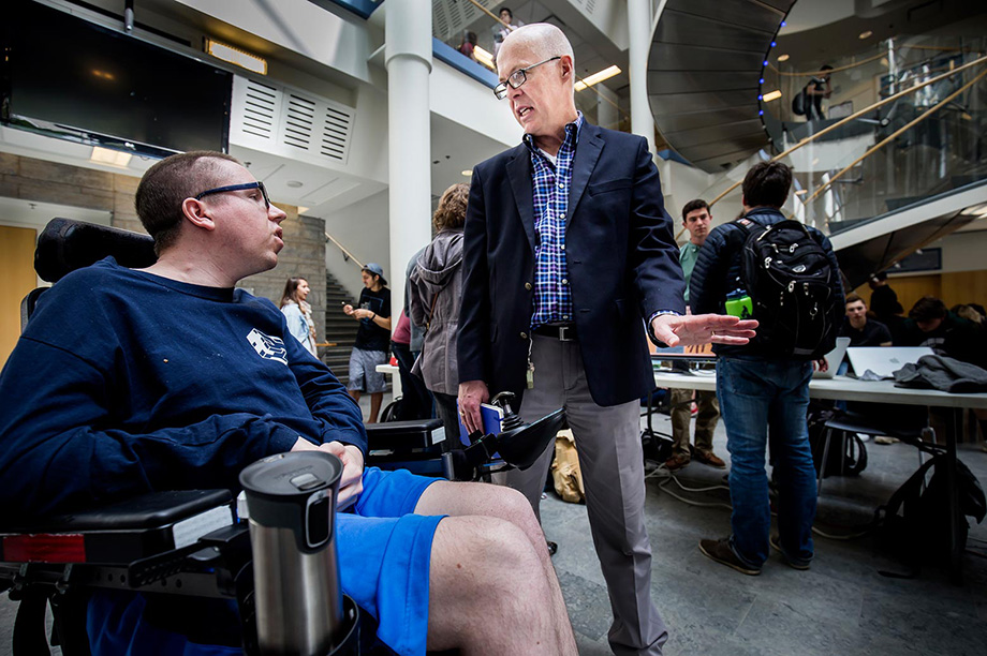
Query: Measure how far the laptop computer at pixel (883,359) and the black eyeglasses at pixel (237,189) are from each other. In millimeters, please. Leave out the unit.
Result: 2534
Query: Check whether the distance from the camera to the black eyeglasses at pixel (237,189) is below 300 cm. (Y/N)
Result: Y
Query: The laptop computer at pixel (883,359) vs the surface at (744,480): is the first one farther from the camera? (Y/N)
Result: Y
